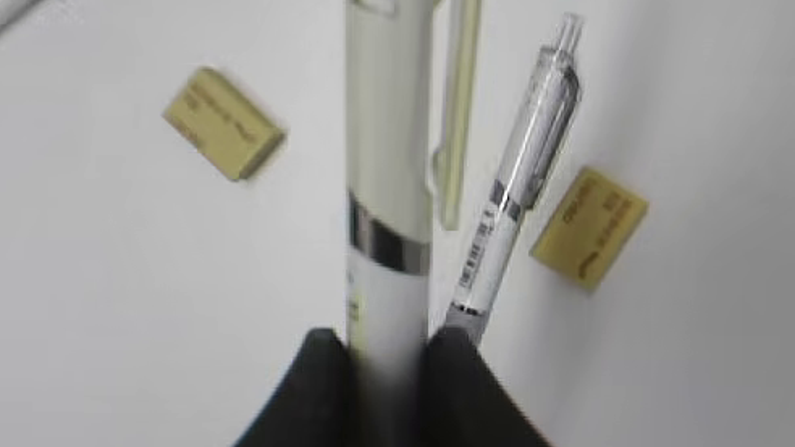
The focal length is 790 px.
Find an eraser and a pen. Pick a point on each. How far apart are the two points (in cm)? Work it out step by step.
Eraser: pixel (217, 118), depth ≈ 24.9 cm
Pen: pixel (553, 91), depth ≈ 23.4 cm
Gap across the image ≈ 10.2 cm
Depth gap = 24.9 - 23.4 = 1.5 cm
Straight-line distance = sqrt(gap across the image^2 + depth gap^2) = sqrt(10.2^2 + 1.5^2) = 10.3 cm
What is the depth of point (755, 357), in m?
0.243
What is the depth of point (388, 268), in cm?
10.0
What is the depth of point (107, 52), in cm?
26.3
